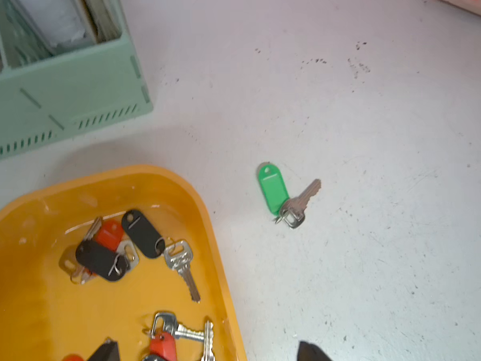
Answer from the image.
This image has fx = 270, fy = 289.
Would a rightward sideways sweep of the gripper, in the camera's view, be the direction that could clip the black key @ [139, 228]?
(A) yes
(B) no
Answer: (B) no
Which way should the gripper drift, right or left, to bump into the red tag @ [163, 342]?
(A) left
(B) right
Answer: (A) left
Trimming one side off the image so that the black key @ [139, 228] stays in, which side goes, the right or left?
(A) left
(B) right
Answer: (B) right
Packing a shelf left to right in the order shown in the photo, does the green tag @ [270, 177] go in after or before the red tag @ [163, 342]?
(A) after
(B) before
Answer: (A) after
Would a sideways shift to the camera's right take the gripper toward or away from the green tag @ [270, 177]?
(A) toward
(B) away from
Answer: (A) toward
